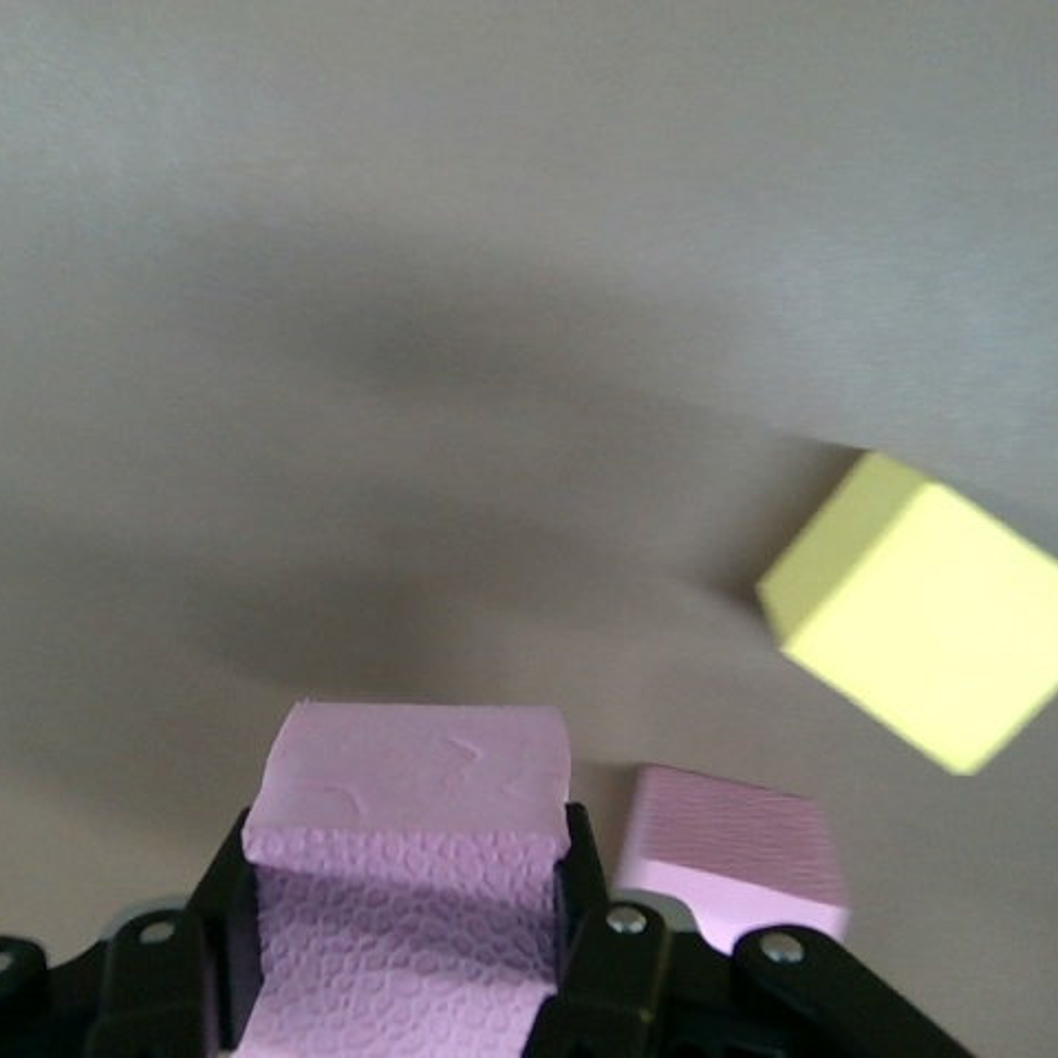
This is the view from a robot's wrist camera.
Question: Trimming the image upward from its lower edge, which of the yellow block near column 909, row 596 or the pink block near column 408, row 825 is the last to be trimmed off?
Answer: The yellow block

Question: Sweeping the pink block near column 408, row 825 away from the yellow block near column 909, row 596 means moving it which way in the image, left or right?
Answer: Left

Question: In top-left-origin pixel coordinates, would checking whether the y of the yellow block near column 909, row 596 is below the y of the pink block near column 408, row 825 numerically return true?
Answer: Yes

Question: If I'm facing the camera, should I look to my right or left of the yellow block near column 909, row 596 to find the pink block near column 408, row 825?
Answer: Right

